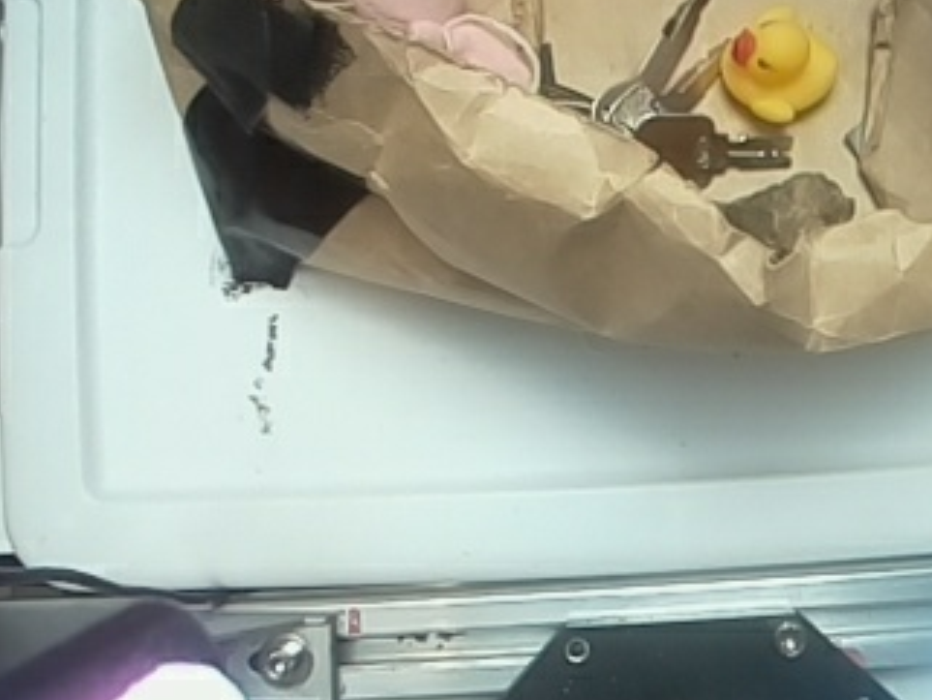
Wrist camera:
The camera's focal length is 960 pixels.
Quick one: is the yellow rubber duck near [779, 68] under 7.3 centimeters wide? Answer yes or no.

Yes

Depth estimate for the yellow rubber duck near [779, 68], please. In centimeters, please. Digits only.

27.3

